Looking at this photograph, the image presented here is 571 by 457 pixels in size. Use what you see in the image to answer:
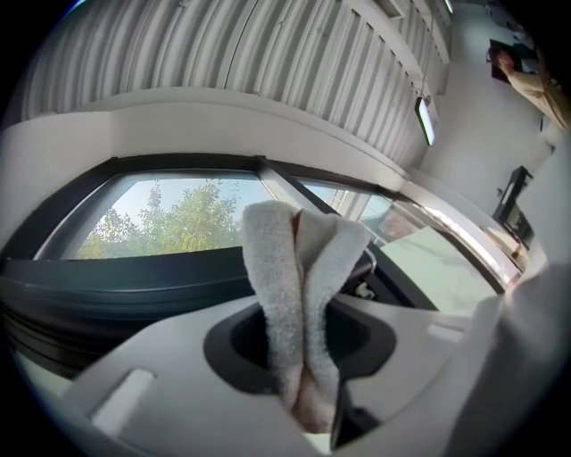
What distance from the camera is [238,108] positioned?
2.110 feet

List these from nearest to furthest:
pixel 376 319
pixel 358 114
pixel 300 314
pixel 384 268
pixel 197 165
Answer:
pixel 376 319 → pixel 300 314 → pixel 384 268 → pixel 197 165 → pixel 358 114

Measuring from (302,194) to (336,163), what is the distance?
3.426 feet

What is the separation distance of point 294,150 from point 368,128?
1.116m

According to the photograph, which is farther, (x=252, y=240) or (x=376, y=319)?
(x=252, y=240)

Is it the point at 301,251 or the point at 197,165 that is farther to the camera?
the point at 197,165

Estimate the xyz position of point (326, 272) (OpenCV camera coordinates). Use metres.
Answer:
(0.025, 0.033, 0.089)

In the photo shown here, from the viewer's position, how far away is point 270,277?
0.079 m

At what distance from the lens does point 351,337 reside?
0.198 feet

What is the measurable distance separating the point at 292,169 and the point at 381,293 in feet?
3.222

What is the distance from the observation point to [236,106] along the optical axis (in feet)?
2.066

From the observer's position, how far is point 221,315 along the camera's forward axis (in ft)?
0.209

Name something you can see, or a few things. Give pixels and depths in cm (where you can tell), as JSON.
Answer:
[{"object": "folded cloth", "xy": [295, 286], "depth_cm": 8.2}, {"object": "dark bar", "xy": [107, 290]}]

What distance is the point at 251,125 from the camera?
0.738m

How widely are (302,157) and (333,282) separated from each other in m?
1.115

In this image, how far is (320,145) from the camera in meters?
1.026

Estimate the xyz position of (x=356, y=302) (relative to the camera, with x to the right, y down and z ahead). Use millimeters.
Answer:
(44, 50, 76)

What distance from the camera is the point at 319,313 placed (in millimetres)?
81
